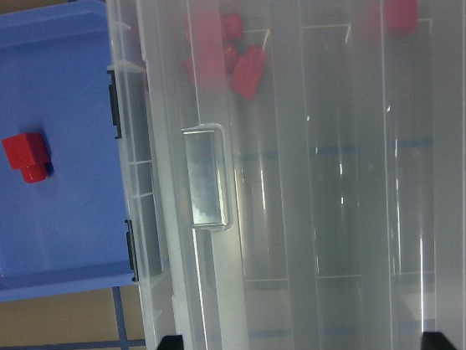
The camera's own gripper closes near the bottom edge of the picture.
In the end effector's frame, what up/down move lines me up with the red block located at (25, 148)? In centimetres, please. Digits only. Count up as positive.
8.7
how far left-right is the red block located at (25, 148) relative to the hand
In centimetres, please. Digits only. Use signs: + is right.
-30.3
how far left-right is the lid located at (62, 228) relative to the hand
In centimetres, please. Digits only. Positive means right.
-28.2
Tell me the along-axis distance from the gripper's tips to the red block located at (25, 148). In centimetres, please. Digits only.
30.6
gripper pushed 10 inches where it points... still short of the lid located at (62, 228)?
yes
